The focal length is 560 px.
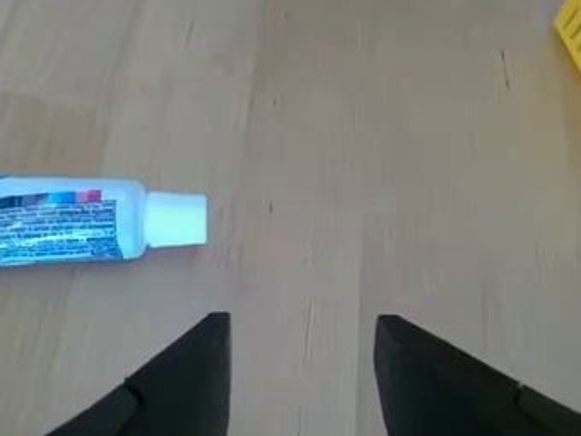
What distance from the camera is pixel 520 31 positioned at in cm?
27.6

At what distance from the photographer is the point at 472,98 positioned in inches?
9.76

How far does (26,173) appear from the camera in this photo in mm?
179

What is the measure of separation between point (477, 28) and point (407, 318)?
0.152 metres

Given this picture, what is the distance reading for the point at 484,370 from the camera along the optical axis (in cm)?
8.1

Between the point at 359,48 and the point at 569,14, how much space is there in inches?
4.06

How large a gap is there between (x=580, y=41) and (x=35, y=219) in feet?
0.804

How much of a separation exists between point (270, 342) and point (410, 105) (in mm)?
120

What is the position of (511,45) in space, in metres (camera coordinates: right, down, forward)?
(0.103, -0.081, 0.270)

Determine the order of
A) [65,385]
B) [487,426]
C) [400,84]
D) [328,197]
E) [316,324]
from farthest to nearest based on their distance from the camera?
[400,84]
[328,197]
[316,324]
[65,385]
[487,426]

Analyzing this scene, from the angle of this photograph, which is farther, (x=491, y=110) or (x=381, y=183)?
(x=491, y=110)

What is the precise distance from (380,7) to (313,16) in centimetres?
3.4

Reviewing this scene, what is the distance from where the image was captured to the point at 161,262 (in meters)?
0.178

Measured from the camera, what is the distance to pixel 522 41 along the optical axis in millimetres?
273

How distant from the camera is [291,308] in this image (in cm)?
18.3

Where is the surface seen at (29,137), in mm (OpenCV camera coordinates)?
(-89, -27, 185)

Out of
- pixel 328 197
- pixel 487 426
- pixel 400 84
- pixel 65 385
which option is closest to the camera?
pixel 487 426

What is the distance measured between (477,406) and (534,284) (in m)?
0.160

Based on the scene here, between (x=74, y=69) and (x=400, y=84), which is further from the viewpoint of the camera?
(x=400, y=84)

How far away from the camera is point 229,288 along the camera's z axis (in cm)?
18.1

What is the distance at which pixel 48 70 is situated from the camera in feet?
0.650

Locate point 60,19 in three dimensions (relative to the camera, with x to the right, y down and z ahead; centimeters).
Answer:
(-8.8, -7.5, 20.9)

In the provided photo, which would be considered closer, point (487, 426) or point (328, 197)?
point (487, 426)
